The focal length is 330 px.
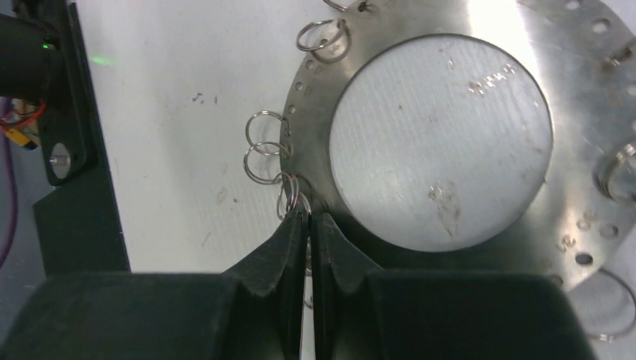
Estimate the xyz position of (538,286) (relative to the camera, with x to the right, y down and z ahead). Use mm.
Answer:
(23, 11, 33)

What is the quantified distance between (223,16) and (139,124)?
99 mm

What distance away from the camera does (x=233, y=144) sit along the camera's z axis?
0.184 metres

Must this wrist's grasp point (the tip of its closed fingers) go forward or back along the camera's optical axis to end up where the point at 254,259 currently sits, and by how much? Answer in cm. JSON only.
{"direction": "back", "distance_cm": 6.1}

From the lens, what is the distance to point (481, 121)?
122 millimetres

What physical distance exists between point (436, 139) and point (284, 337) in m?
0.092

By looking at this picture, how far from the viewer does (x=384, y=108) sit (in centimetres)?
14.0

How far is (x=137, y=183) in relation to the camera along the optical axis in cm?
23.1

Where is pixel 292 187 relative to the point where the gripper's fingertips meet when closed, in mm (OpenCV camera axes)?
(-8, -14, 11)

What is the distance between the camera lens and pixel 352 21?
0.143m

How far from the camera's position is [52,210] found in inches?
11.55

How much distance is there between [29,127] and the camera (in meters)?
0.298

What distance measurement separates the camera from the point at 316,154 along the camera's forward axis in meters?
0.155

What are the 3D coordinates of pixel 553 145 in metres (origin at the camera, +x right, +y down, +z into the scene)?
(0.082, -0.012, 0.110)

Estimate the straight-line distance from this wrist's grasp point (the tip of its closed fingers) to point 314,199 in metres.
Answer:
0.011

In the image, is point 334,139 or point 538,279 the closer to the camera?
point 538,279

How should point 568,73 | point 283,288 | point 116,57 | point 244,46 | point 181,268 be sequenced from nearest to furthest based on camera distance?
point 283,288
point 568,73
point 244,46
point 181,268
point 116,57

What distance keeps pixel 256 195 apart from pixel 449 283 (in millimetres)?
151

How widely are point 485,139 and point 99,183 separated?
0.271 m

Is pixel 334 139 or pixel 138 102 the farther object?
pixel 138 102

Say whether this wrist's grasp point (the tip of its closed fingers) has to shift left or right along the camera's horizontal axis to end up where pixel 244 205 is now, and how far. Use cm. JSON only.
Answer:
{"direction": "left", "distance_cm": 3.6}

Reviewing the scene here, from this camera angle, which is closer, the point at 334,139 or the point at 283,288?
the point at 283,288

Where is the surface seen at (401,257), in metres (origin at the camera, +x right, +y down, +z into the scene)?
(0.036, 0.033, 0.137)

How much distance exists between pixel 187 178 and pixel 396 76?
14.0 cm

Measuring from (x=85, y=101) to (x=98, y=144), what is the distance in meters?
0.038

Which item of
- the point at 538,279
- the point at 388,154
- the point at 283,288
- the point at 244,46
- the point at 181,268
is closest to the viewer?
the point at 538,279

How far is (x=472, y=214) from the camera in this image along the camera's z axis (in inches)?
4.90
